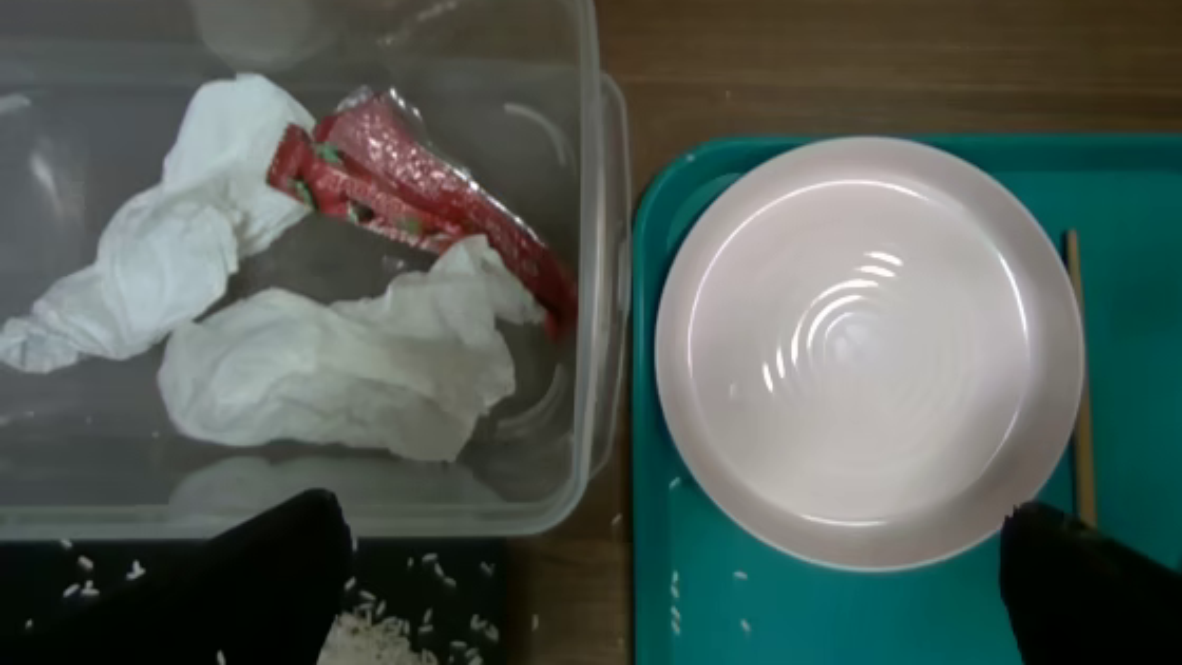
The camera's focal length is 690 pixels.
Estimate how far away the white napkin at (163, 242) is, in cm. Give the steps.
Actual size ≈ 5.8 cm
Edge pixels: (120, 207), (223, 292)
Size in the image = √((223 − 120)² + (292 − 207)²) = 134 px
Depth = focal length × actual size ÷ size in the image = 690 × 5.8 ÷ 134 = 29.9 cm
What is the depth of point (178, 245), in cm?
27.7
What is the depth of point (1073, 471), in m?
0.32
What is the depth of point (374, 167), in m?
0.28
